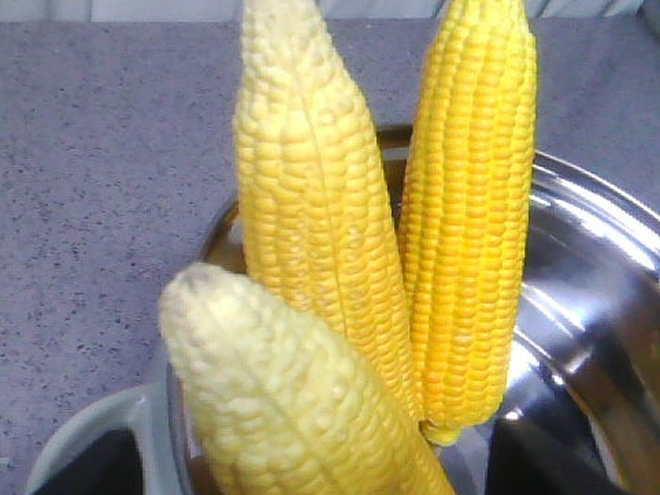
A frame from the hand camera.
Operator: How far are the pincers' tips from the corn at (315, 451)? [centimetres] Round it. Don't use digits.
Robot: two centimetres
